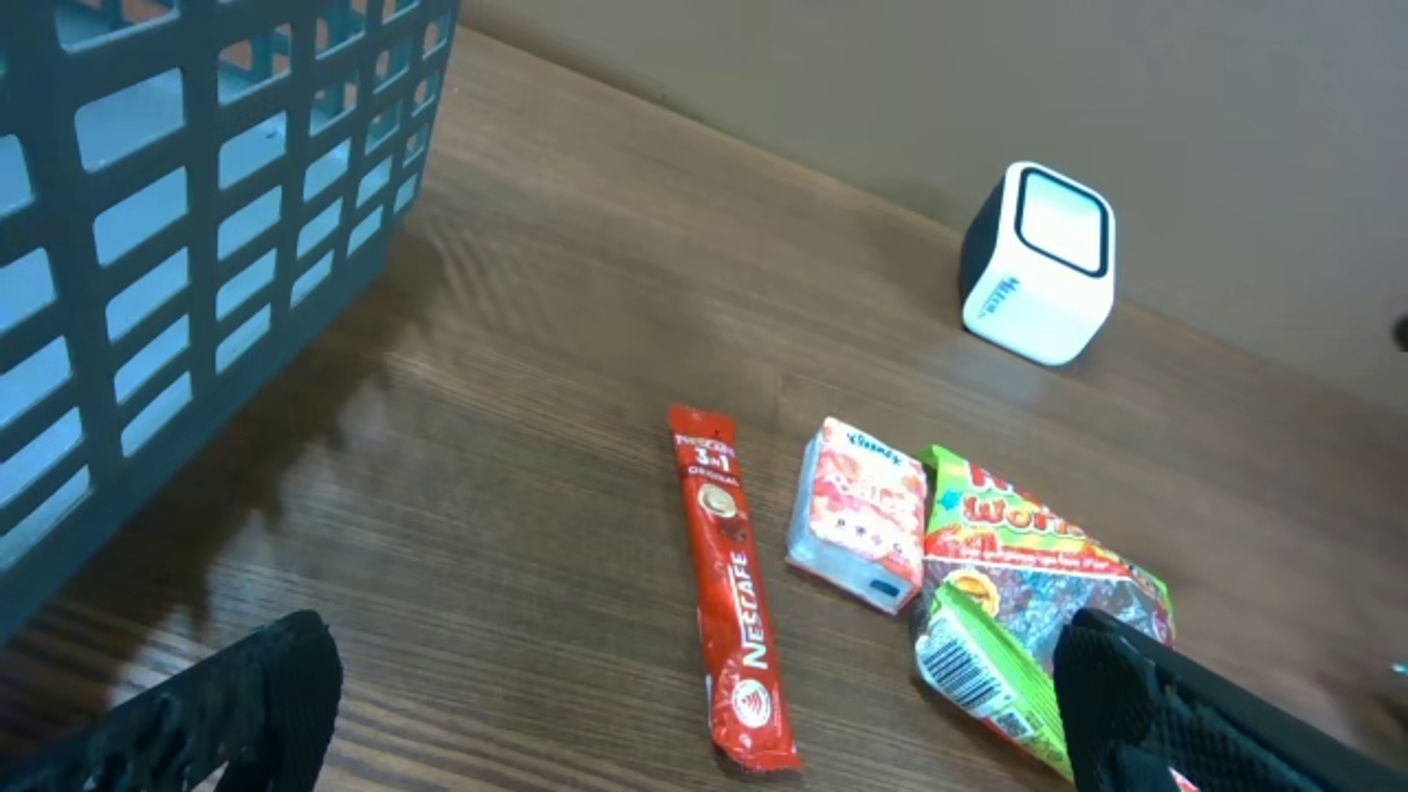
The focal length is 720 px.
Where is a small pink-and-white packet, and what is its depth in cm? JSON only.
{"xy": [859, 511], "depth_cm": 29.3}
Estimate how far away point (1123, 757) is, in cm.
8.3
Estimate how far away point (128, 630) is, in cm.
20.2
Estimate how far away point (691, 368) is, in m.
0.369
